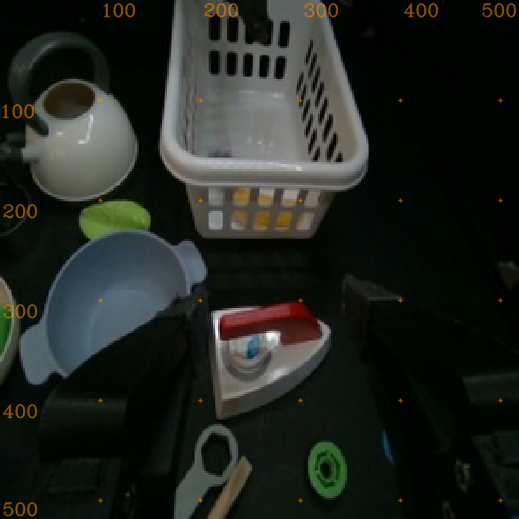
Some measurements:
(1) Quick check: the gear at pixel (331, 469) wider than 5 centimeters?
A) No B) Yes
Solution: A) No
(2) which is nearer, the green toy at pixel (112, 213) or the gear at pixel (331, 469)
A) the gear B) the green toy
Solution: A) the gear
